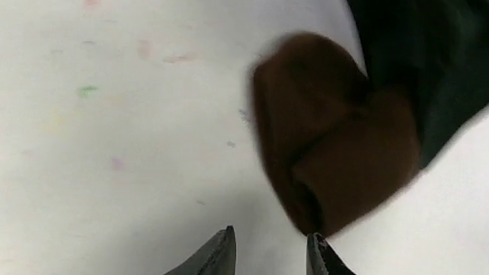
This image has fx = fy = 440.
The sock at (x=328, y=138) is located 7.1 centimetres from the end effector's fingertips.
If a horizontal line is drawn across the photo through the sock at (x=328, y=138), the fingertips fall below it.
